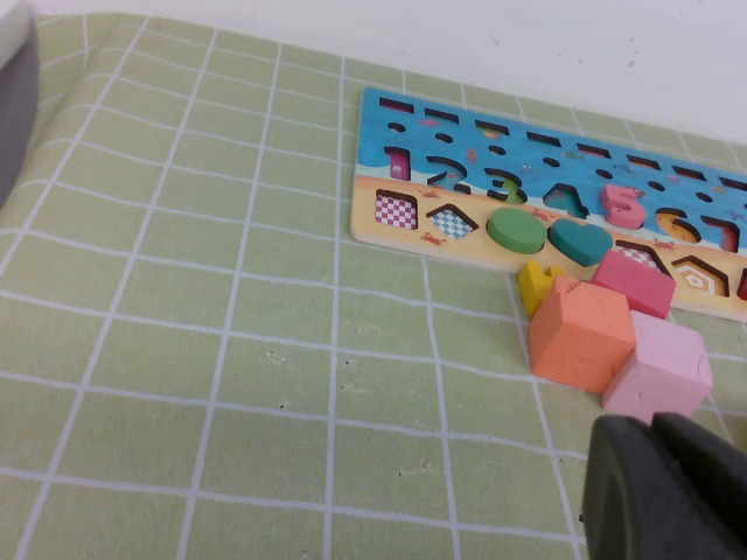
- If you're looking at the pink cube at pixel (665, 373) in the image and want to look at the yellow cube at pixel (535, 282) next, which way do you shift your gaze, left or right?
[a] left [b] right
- a
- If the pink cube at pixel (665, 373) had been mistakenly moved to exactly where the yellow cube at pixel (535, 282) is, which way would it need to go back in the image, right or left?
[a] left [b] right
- b
